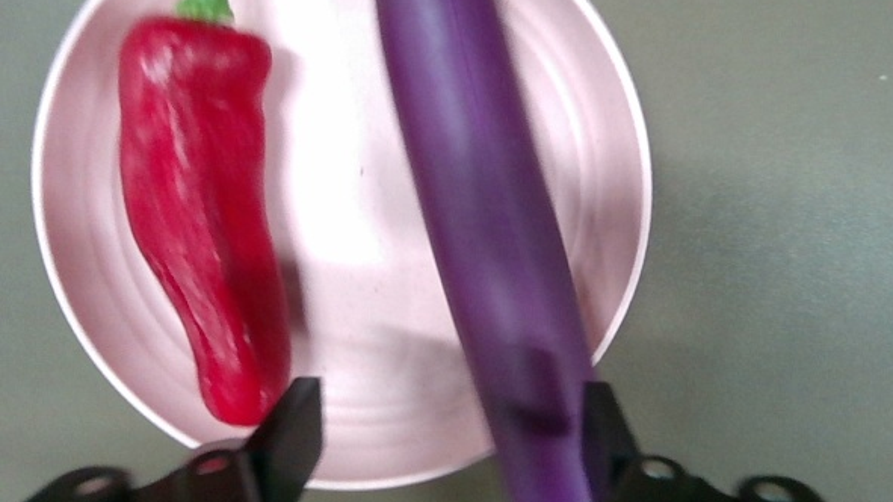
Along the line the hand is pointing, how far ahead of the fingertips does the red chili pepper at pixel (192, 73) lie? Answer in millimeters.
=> 16 millimeters.
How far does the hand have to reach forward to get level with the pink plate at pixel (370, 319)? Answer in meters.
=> 0.050 meters.
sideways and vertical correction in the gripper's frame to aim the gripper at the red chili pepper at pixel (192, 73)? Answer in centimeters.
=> Left: 7.7 centimeters / up: 10.0 centimeters.
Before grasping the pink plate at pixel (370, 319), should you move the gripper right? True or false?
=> False.
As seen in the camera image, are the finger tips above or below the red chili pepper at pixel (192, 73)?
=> Below.
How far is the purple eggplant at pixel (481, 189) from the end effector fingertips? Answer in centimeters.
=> 6.7 centimeters.
